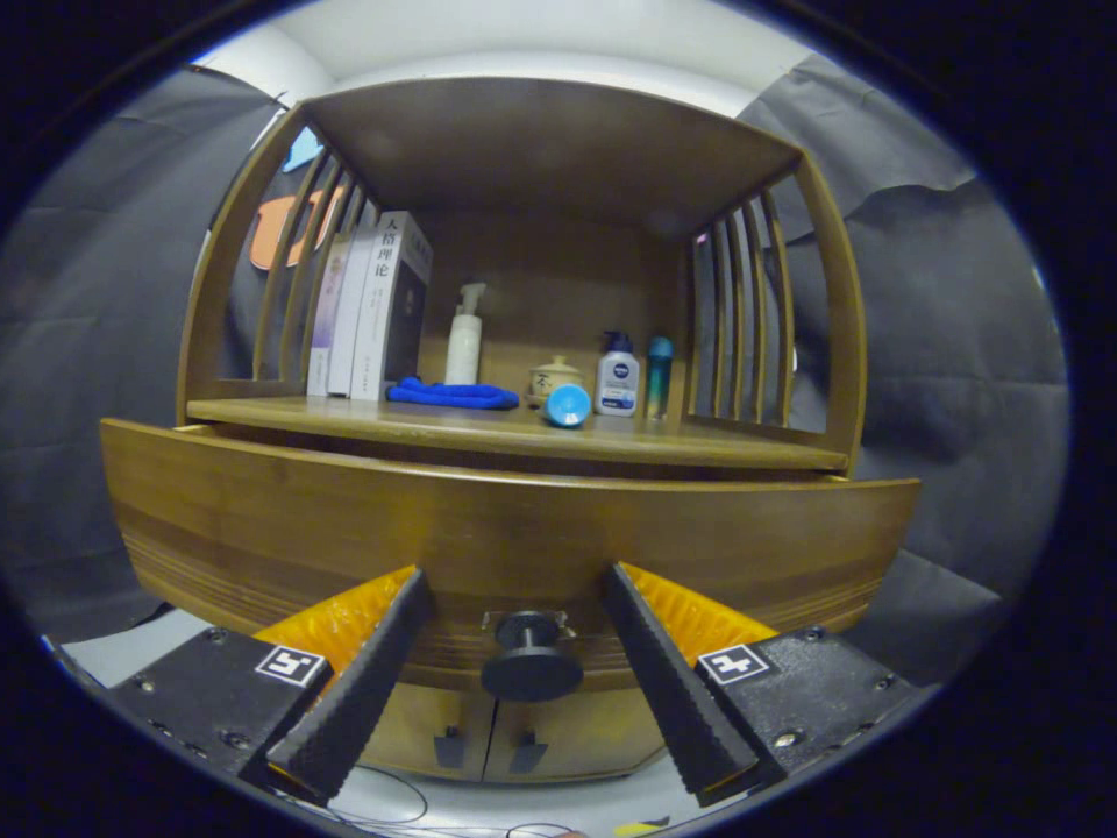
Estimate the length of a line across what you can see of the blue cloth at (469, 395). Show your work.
True size ≈ 15.0 cm
Edges: (392, 387), (518, 400)
Size in pixels = √((518 − 392)² + (400 − 387)²) = 127 px
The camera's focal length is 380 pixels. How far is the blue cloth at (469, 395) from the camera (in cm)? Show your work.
Depth = focal length × true size / size in pixels = 380 × 15.0 / 127 = 44.9 cm
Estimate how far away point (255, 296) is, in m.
0.770
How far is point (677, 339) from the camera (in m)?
0.550
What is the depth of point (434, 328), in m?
0.540
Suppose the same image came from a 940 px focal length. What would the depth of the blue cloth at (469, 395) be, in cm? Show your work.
Depth = focal length × true size / size in pixels = 940 × 15.0 / 127 = 111.0 cm
